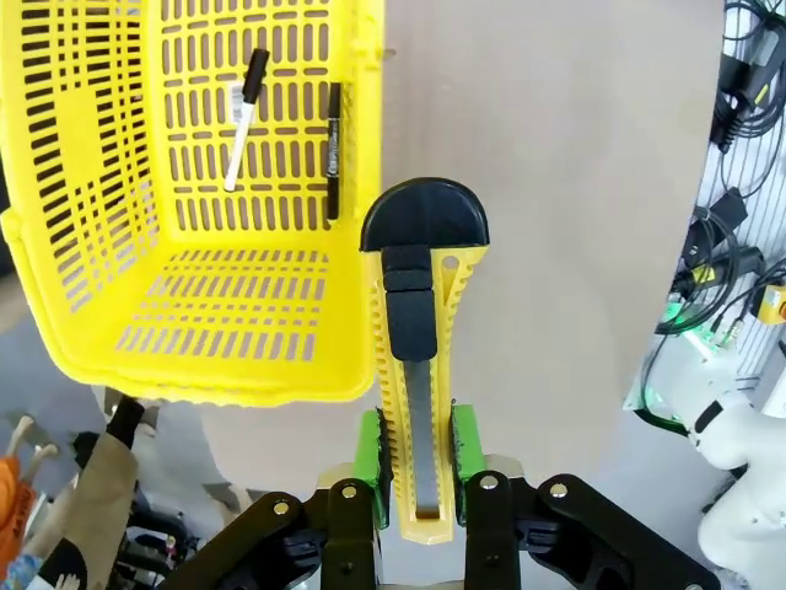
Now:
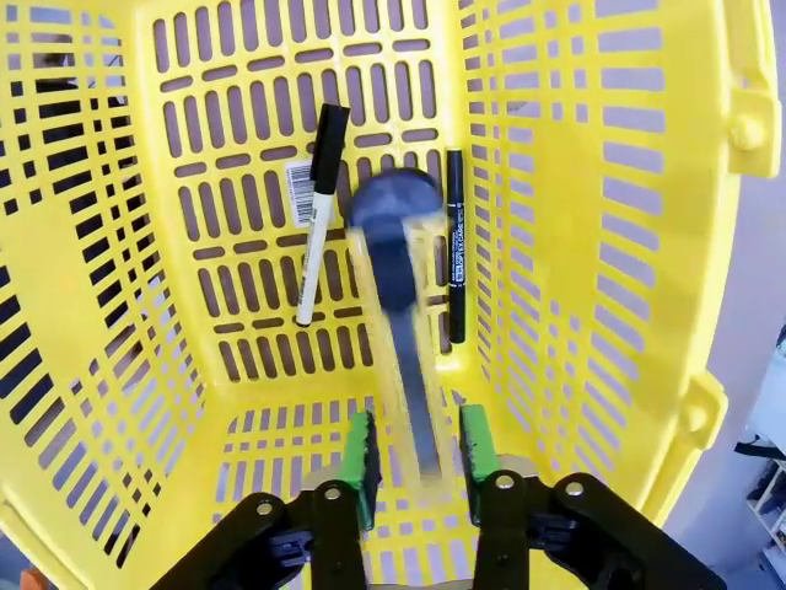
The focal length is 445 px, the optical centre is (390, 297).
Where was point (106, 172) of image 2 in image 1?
[120, 78]
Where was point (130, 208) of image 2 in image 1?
[132, 101]
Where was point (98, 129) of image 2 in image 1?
[119, 52]
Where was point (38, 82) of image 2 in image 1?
[87, 24]
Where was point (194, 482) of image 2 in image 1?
[136, 282]
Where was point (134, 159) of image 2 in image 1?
[139, 72]
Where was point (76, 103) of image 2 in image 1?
[107, 37]
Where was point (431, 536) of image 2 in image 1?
[266, 327]
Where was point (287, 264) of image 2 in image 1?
[224, 149]
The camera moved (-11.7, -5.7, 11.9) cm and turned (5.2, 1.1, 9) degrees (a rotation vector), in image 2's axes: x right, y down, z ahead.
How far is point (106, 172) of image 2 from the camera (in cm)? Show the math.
Match in image 1: (120, 78)
Lens distortion: too large to triangulate
Estimated depth ~ 19.4 cm
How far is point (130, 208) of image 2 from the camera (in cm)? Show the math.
Match in image 1: (132, 101)
Lens distortion: too large to triangulate
Estimated depth ~ 22.1 cm
